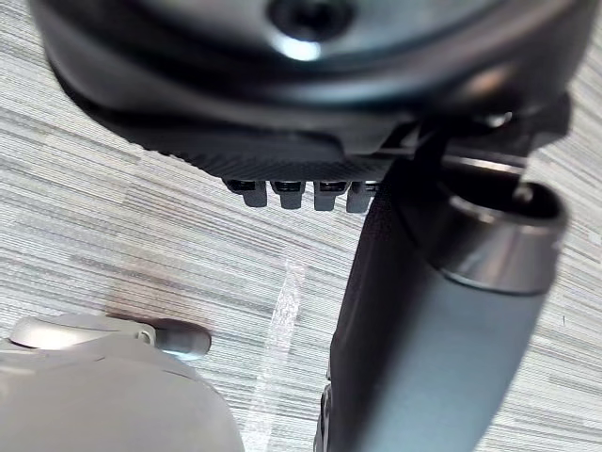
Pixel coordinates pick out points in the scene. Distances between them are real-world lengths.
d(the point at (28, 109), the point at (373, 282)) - 73.6 cm
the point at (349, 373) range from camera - 6.5 cm
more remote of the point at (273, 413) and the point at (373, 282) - the point at (273, 413)
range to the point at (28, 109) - 50.0 cm
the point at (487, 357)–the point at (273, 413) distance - 61.2 cm
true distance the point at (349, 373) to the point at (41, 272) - 63.5 cm
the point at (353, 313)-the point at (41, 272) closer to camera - the point at (353, 313)
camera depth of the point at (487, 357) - 4.9 cm
